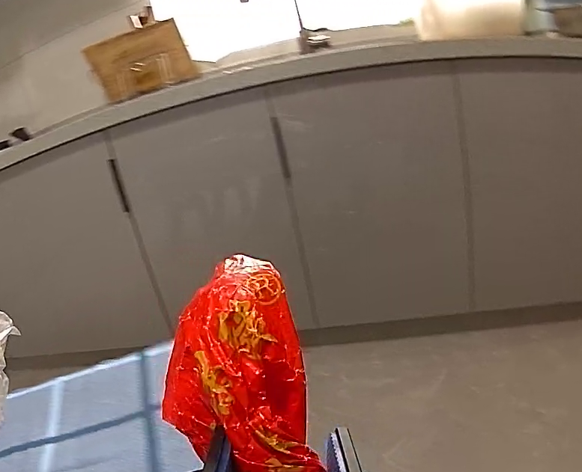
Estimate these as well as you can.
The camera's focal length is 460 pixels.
Operator: Can you measure the spot at (501,82) to the spot at (575,210)?
[a] 4.9 cm [b] 37.2 cm [c] 18.9 cm [d] 9.6 cm
Robot: b
Operator: What depth would a depth sensor at the camera report for the spot at (42,254)?
[a] 126.2 cm [b] 79.9 cm
Robot: a
Operator: Work out how far the spot at (319,20) is from the camera's viewpoint.
[a] 145.9 cm [b] 86.5 cm [c] 51.3 cm [d] 246.1 cm
Robot: a
